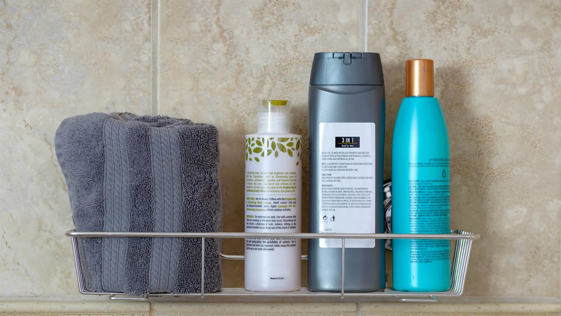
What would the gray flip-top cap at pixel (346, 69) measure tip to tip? 65 mm
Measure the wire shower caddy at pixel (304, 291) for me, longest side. 363 mm
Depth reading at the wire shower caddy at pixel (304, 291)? 663 mm
